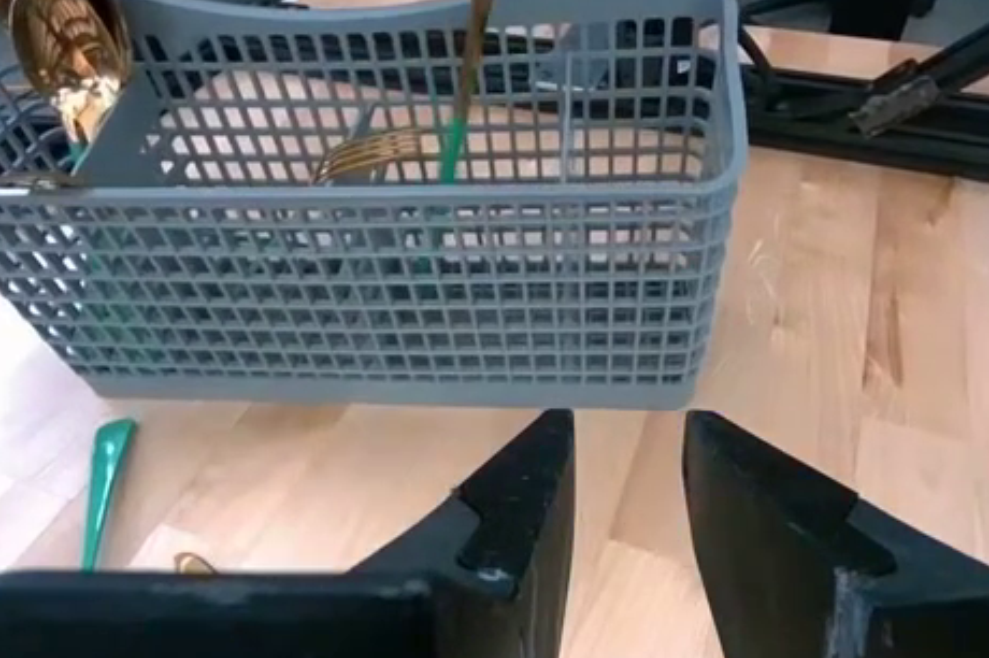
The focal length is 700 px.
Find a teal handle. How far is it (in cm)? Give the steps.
Location: (117, 433)
Endpoints: (81, 551), (119, 421)
Apparent span = √((119 − 81)² + (551 − 421)²) = 135 px
Real span ≈ 6.5 cm
Distance = focal length × real span ÷ apparent span = 700 × 6.5 ÷ 135 = 33.7 cm
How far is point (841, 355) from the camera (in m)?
0.356
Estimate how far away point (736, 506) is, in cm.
8.0
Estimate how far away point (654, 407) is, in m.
0.338
